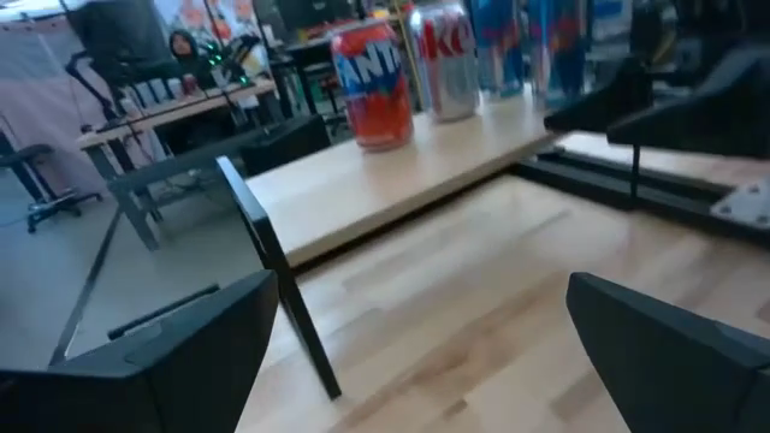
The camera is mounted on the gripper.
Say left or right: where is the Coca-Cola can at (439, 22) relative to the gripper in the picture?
right
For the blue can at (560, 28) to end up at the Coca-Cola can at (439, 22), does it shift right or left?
left
